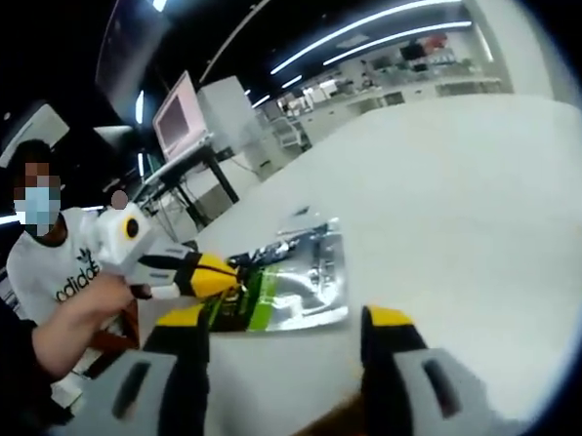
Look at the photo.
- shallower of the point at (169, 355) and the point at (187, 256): The point at (169, 355).
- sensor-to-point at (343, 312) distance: 12.5 cm.
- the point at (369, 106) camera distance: 245.8 cm.
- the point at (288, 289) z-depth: 16.7 cm.
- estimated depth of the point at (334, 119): 239.9 cm.
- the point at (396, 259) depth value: 14.3 cm.
